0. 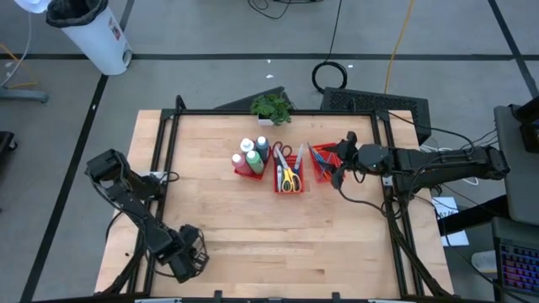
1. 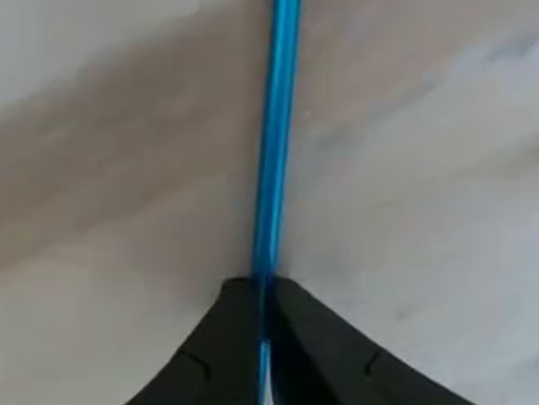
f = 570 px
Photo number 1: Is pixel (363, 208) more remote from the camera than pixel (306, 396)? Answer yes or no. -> yes
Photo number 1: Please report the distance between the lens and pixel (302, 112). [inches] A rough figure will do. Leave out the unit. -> 4
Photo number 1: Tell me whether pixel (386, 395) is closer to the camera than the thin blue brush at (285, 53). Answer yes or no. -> yes
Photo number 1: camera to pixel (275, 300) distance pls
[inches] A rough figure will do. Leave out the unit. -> 4
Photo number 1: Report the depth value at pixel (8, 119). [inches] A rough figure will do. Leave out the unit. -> 3
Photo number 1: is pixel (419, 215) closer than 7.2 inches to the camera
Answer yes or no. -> yes
